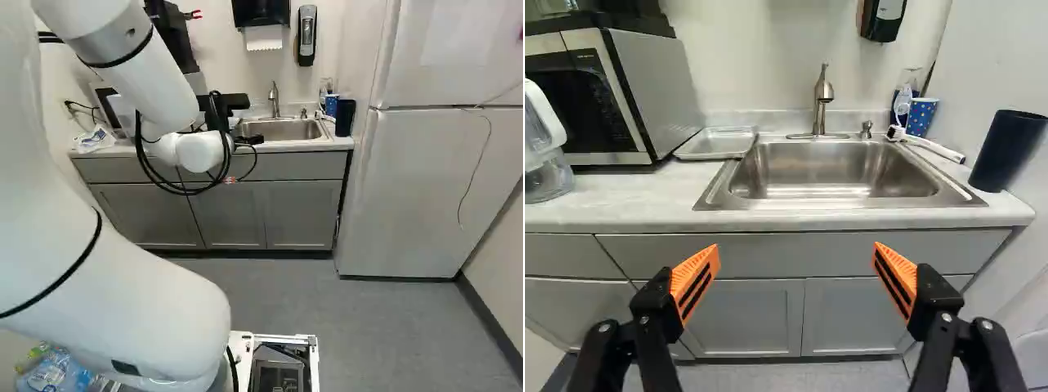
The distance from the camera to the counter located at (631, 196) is 447 millimetres.
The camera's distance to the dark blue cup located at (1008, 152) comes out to 394 millimetres.
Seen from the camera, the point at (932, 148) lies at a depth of 653 millimetres.
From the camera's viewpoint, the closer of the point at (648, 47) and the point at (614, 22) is the point at (614, 22).
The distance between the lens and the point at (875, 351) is 812 millimetres.
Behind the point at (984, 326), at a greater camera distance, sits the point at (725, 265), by 362 millimetres.
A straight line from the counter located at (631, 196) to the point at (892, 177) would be 784 millimetres long.
